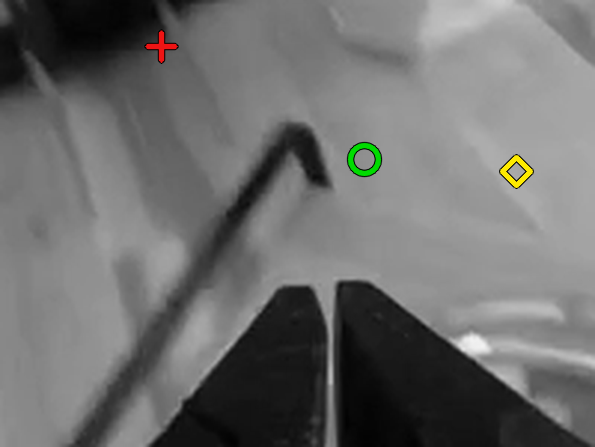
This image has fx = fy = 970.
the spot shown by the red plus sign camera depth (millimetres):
729
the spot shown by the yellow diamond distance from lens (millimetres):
549
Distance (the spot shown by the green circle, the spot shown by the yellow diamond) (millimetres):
91
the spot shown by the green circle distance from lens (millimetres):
589
